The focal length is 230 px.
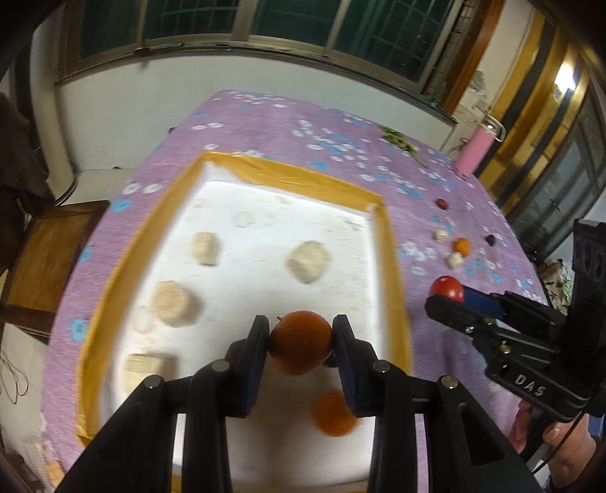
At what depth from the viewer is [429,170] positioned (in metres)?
0.490

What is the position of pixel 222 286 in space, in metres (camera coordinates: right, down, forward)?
(-0.065, 0.022, 0.191)

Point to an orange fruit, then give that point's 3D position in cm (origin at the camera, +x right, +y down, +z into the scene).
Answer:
(300,341), at (0.0, 3.7, 10.2)

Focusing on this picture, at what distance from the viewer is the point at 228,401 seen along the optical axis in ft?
0.217

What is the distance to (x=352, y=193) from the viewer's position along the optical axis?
26.7 centimetres

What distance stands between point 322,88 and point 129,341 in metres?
1.301

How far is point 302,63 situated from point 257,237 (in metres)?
1.158

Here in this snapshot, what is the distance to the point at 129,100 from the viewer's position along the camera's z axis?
2.753 feet

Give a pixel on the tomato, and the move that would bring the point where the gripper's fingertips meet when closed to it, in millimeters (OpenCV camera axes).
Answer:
[447, 288], offset (107, -15, 12)

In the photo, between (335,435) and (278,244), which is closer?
(335,435)

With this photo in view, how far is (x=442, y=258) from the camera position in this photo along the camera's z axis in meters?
0.292

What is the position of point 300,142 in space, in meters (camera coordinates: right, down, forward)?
(0.003, -0.209, 0.376)

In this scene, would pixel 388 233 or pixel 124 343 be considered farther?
pixel 388 233

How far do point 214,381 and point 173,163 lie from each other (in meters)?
0.294

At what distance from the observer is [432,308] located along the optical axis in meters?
0.144

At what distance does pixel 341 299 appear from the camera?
0.213m

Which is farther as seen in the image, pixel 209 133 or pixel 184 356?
pixel 209 133

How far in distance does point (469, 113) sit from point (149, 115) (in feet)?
6.491

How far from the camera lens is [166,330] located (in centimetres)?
15.5
